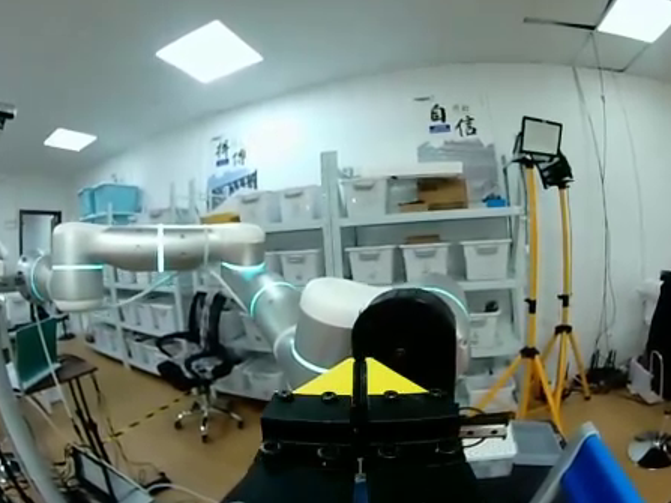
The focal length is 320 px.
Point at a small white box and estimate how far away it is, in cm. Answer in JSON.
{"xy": [371, 263], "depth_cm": 188.3}
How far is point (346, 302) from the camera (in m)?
0.364
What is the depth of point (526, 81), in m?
2.074
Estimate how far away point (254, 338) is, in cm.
210.9
